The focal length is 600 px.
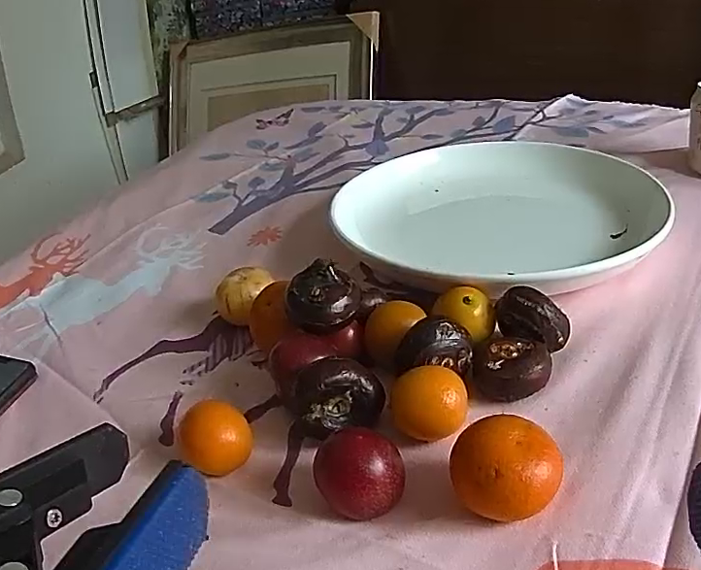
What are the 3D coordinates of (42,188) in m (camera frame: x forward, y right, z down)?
(1.407, -0.816, -0.248)

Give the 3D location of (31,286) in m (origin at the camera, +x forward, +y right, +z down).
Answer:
(0.494, -0.294, 0.000)

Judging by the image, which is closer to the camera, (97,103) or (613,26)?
(613,26)

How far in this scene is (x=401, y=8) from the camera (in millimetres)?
1349

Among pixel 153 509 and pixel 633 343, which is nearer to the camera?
pixel 153 509

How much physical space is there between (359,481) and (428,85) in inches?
51.09

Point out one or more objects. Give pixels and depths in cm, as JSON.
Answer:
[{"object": "plum", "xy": [358, 472], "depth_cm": 23.2}]

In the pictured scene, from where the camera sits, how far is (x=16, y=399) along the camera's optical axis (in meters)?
0.359

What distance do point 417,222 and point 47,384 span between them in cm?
30.7

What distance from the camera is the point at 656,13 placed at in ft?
3.521

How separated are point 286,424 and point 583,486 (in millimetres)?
151

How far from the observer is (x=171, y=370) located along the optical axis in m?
0.365

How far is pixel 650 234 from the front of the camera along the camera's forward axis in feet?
1.227

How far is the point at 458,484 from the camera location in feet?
0.735

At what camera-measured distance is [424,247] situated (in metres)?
0.438

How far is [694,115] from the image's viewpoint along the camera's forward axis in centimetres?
48.6

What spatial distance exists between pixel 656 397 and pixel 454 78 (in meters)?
1.222

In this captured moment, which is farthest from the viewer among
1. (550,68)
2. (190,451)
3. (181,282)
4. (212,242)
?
(550,68)
